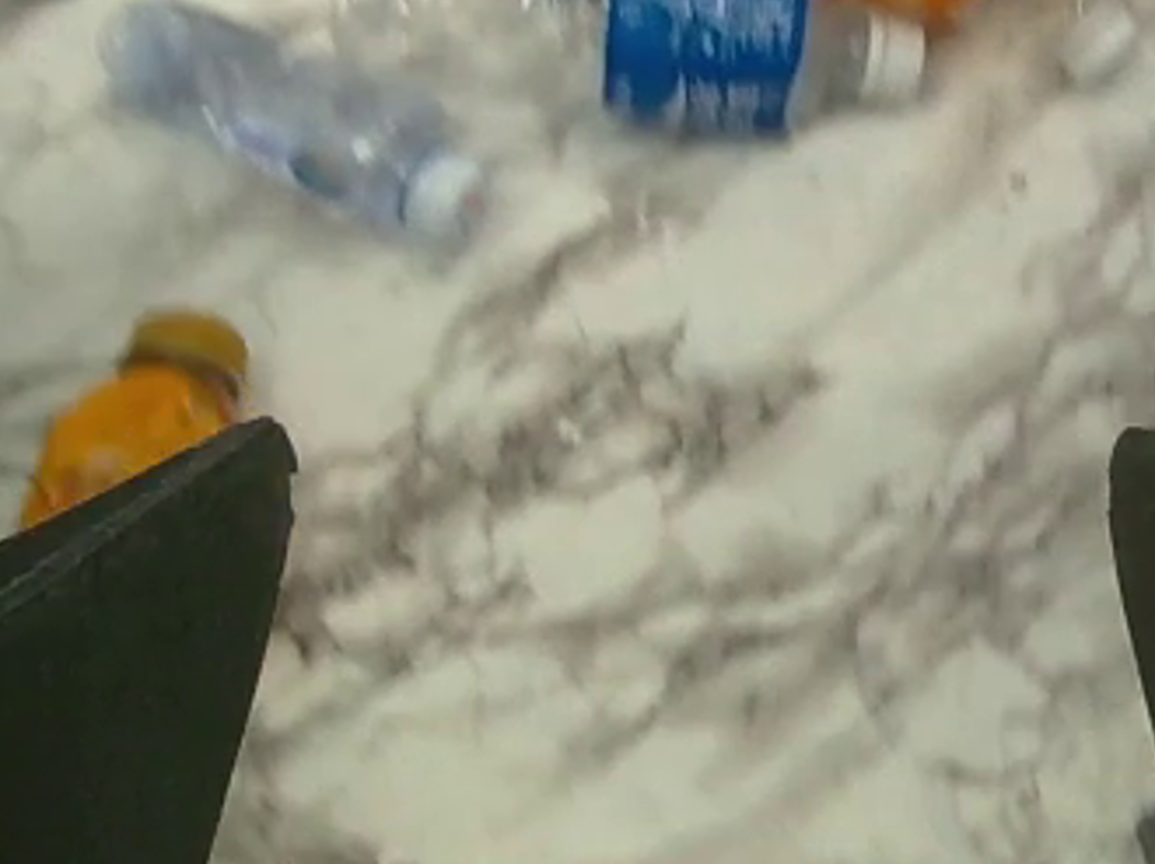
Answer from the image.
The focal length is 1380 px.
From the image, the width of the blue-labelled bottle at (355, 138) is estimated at 5.0 centimeters.
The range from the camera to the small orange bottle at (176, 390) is 43.6 centimeters.
